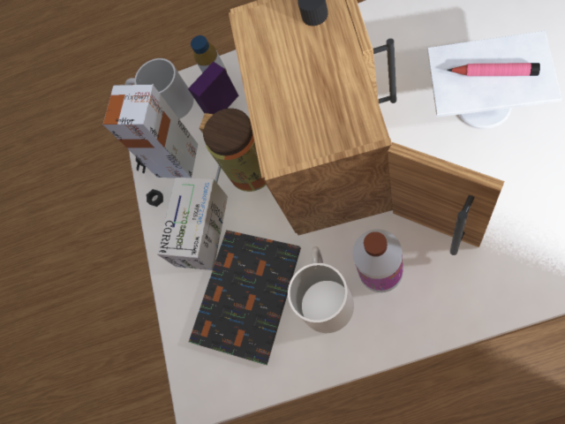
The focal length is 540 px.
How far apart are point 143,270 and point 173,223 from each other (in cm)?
116.7

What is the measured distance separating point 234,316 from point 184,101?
1.340ft

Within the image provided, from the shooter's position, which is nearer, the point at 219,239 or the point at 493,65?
the point at 493,65

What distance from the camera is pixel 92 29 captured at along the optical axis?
8.028 ft

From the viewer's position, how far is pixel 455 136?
869 mm

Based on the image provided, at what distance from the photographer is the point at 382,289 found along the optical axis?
784 millimetres

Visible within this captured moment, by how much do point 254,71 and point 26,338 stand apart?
5.376ft

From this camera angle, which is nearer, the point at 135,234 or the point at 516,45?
the point at 516,45

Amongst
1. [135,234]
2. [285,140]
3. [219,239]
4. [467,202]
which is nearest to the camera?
[467,202]

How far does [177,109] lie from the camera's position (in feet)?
3.213

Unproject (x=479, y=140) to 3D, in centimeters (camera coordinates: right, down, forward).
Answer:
(31.7, -11.4, 85.7)

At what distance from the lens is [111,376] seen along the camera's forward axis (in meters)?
1.824

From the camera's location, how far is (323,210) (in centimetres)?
79.5

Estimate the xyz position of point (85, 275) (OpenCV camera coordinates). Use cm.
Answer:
(-73.1, 23.4, 199.0)

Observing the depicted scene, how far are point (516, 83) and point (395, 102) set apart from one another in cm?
18.6

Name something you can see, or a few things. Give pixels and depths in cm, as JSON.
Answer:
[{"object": "cap", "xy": [312, 11], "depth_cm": 71.8}, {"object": "box", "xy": [214, 89], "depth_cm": 92.8}, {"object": "mug", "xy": [320, 296], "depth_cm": 81.8}, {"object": "marker", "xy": [498, 69], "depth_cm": 77.0}]

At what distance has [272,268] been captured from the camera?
84.4 cm

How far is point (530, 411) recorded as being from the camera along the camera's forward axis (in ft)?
4.960
